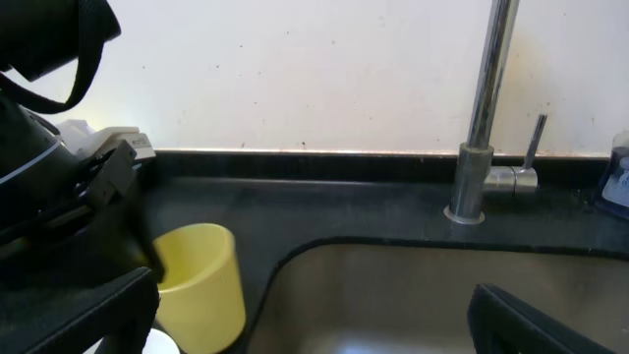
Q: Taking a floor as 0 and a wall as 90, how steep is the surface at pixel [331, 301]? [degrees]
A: 63°
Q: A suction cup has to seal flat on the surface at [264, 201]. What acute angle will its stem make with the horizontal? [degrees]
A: 90°
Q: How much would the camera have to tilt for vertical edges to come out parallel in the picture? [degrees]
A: 27°
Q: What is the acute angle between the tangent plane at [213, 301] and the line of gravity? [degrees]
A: 3°
